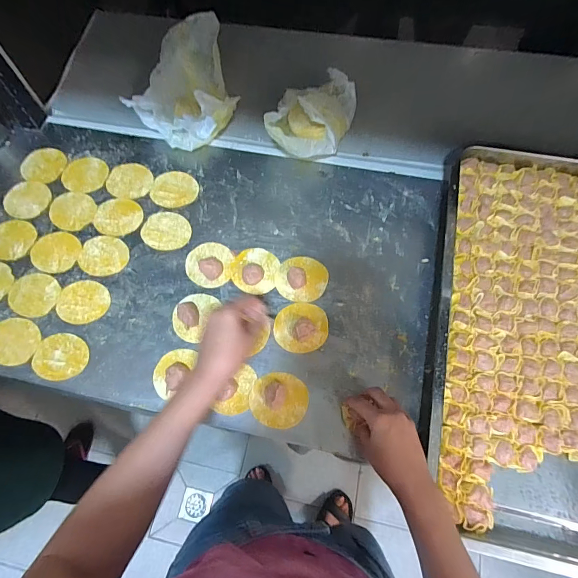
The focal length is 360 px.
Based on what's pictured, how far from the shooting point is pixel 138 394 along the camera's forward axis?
1.666 ft

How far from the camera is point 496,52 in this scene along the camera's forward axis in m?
0.70

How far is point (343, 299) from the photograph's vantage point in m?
0.57

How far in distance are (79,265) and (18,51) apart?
0.41 m

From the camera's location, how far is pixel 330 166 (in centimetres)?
66.4

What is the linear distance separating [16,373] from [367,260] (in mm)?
570

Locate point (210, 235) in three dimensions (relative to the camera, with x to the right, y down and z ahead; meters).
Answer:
(-0.135, -0.089, 0.610)

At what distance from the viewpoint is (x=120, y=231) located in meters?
0.61

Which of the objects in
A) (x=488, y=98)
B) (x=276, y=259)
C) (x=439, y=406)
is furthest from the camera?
(x=488, y=98)

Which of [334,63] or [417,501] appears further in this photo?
[334,63]

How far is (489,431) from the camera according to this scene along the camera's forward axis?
0.46m

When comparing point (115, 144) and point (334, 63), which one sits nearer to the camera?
point (115, 144)

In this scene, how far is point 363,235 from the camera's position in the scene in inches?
24.10

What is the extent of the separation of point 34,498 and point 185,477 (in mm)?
553

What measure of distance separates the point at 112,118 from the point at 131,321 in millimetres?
481

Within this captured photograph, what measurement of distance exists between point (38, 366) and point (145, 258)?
0.23m

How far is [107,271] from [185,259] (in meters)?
0.13

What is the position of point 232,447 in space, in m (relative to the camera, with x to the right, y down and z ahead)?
(-0.197, 0.546, 1.193)

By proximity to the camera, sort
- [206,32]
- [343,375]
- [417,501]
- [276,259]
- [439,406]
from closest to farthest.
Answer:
[417,501]
[439,406]
[343,375]
[276,259]
[206,32]

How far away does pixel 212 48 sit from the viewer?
26.58 inches

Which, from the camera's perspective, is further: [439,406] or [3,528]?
[3,528]

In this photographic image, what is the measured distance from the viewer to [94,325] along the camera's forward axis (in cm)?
54.9

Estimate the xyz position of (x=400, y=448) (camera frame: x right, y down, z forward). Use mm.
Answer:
(123, 178, 397)
